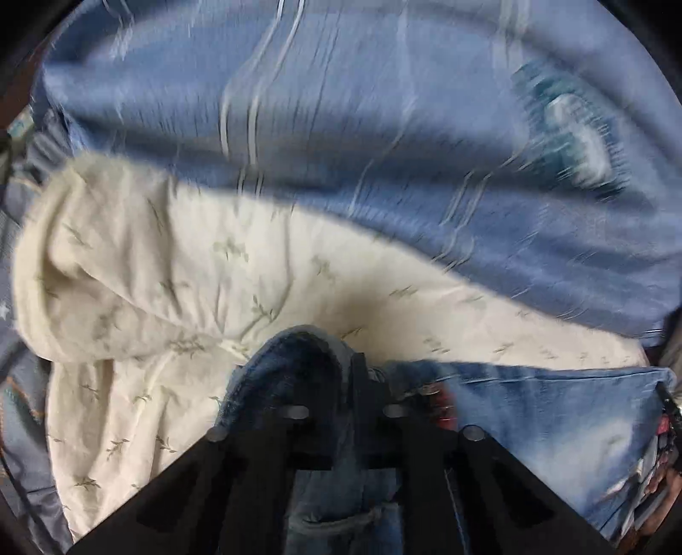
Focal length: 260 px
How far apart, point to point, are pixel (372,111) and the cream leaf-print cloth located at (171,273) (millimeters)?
Around 162 mm.
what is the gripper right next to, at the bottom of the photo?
some blue denim
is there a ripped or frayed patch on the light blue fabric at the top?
yes, there's a frayed patch on its right side.
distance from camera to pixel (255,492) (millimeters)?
Around 46 mm.
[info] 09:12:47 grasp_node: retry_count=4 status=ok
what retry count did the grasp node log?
4 retries
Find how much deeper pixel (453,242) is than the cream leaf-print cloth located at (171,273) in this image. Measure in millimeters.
Around 51 mm.
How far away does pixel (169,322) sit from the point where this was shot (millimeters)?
Around 156 mm.
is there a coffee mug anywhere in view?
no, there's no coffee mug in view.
